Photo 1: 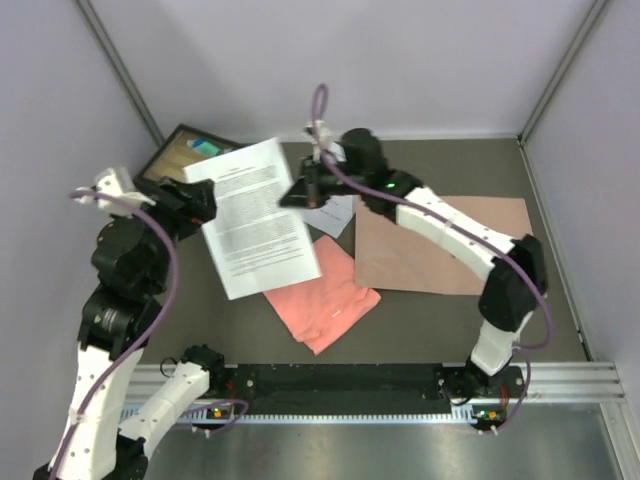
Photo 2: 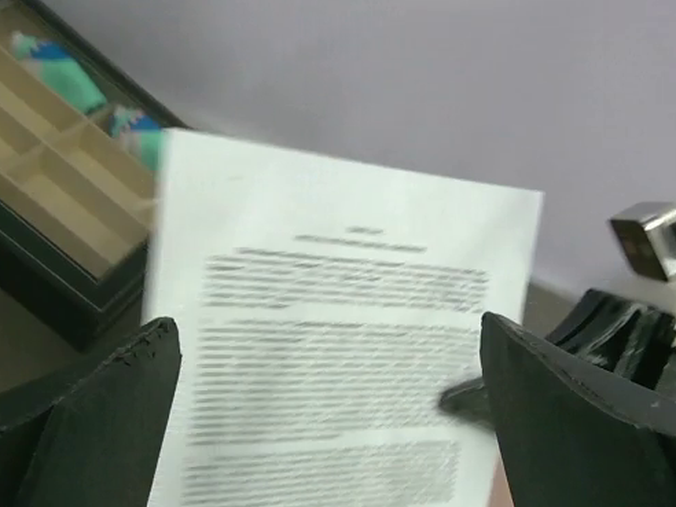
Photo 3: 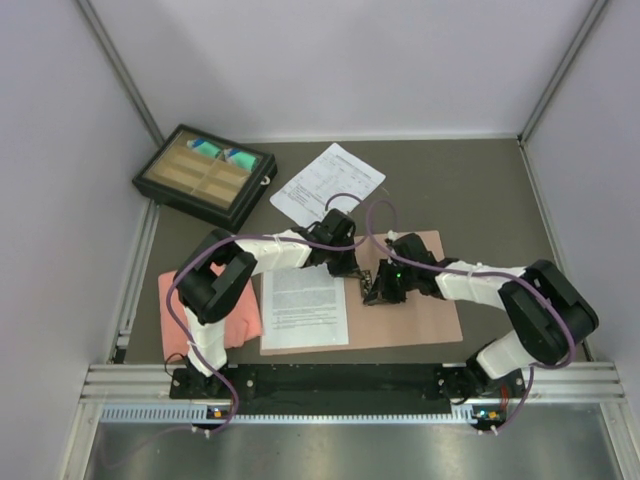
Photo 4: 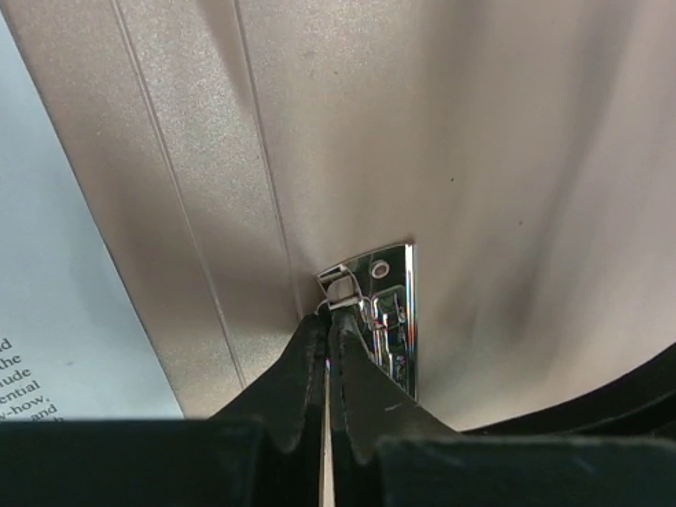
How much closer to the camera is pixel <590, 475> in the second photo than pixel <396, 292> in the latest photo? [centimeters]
8.1 centimetres

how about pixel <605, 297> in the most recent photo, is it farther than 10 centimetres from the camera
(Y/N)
Y

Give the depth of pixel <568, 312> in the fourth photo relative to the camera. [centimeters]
23.7 centimetres

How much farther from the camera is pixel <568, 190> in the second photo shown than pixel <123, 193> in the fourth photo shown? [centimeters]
74.7 centimetres

